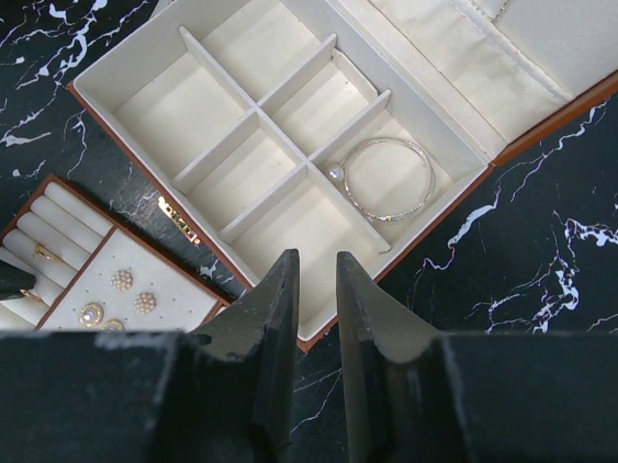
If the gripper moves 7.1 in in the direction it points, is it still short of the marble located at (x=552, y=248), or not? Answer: no
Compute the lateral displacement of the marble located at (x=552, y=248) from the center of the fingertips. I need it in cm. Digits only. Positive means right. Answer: 18.6
